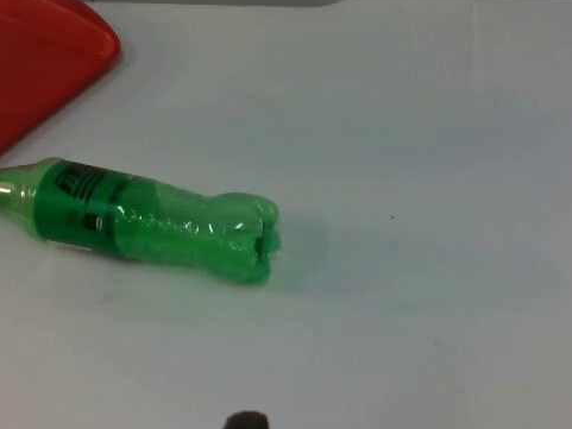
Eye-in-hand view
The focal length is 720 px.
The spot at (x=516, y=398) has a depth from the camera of 41.9 centimetres.
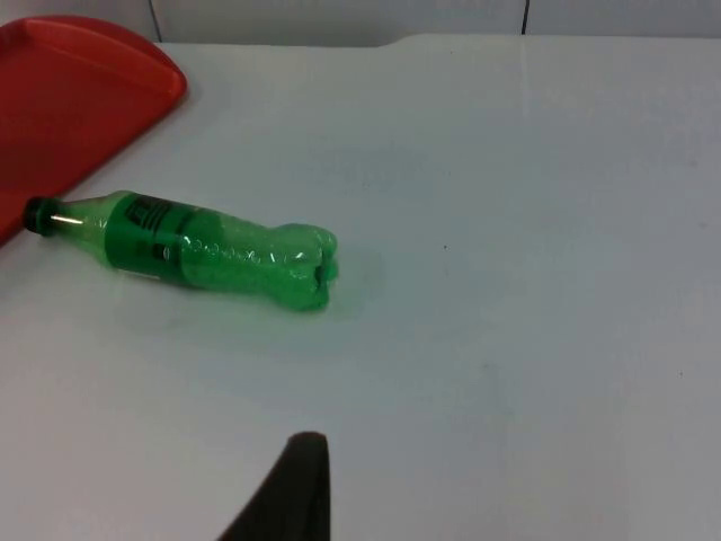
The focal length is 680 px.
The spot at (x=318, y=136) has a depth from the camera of 62.4 centimetres.
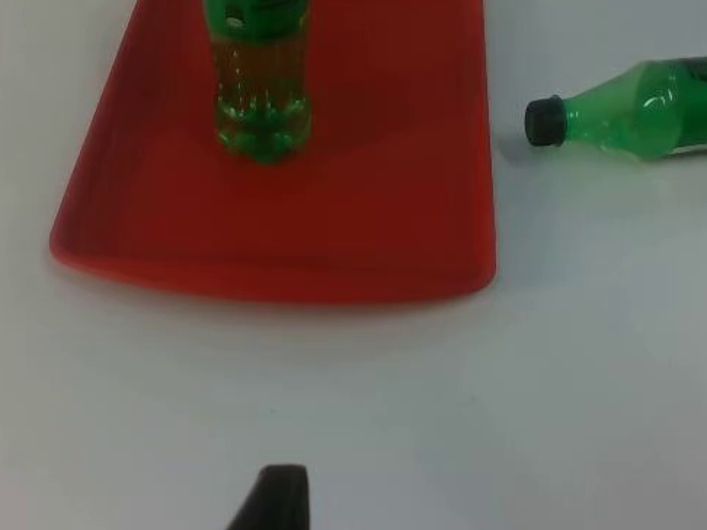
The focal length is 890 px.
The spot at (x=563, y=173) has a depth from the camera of 57.8 centimetres.
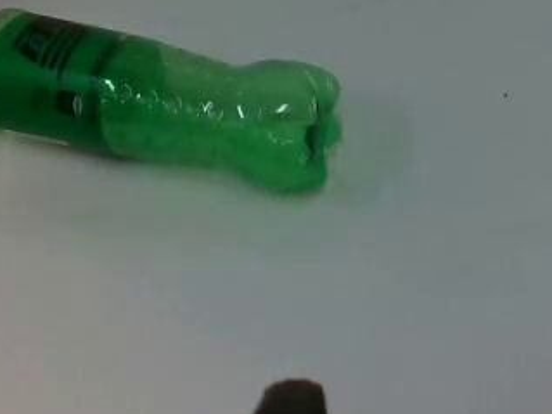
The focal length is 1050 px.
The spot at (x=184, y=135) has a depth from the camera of 47.6 centimetres.
